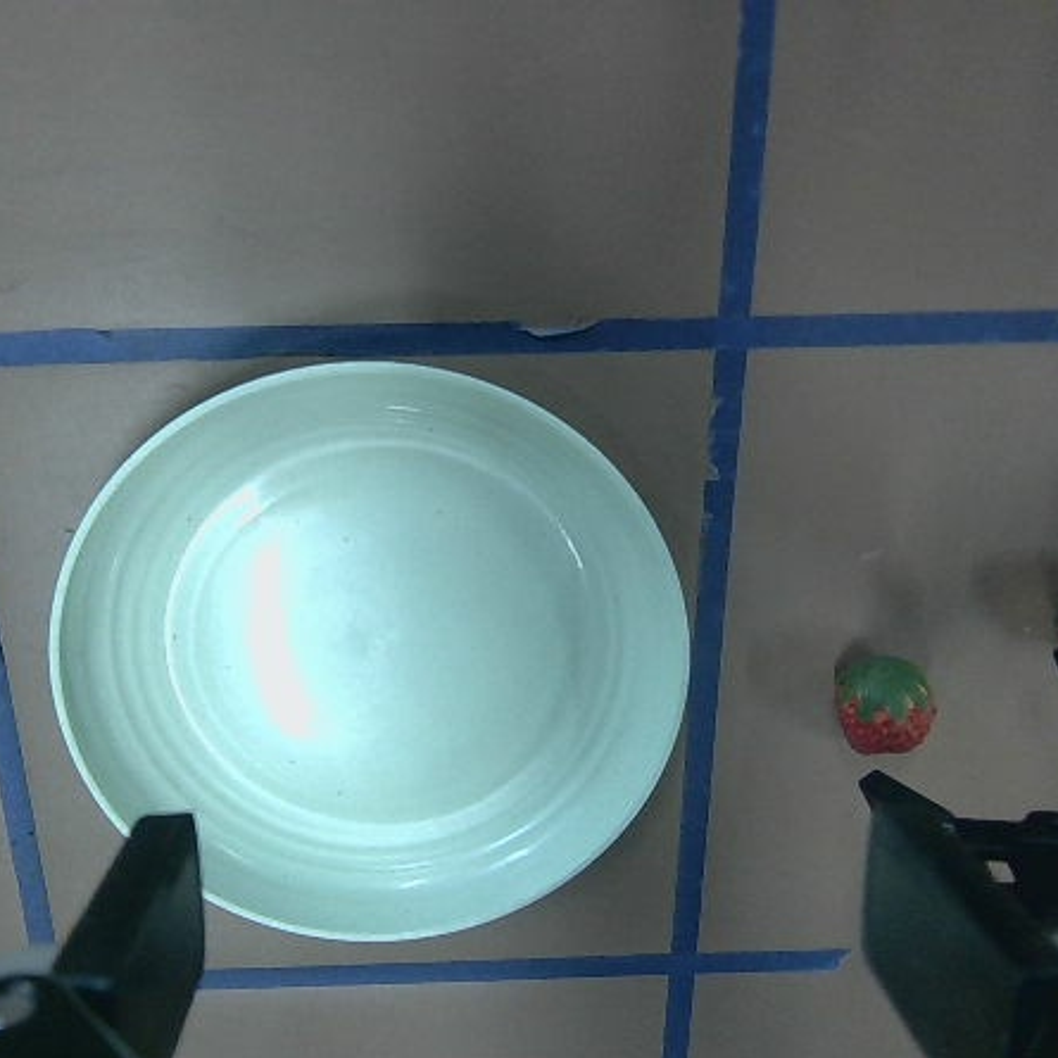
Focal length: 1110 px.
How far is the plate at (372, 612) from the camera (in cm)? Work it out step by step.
Real span ≈ 19.6 cm
Edge pixels: (128, 460), (615, 837)
Span in the image = √((615 − 128)² + (837 − 460)²) = 616 px
Distance from the camera = focal length × real span / span in the image = 1110 × 19.6 / 616 = 35.3 cm
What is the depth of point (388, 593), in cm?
35.5
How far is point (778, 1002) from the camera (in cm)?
42.8
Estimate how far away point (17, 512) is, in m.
0.347
